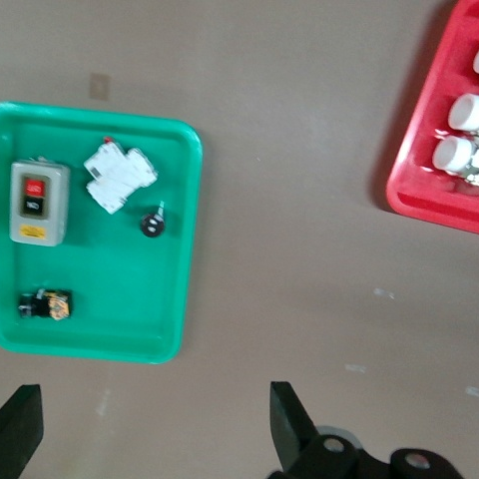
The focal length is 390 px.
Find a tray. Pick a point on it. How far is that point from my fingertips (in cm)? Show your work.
Where the fingertips would meet: pixel (158, 390), depth: about 16.4 cm
Tray: pixel (127, 278), depth: about 54.0 cm
Ahead = object depth - fingertip depth = 54.0 - 16.4 = 37.6 cm
Right of the fingertips: about -6.7 cm
Down from the fingertips: about -1.3 cm
Distance = sqrt(ahead^2 + right^2 + down^2) = sqrt(37.6^2 + (-6.7)^2 + (-1.3)^2) = 38.2 cm
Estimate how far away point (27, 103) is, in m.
0.453
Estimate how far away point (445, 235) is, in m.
0.528
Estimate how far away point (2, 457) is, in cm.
11.8
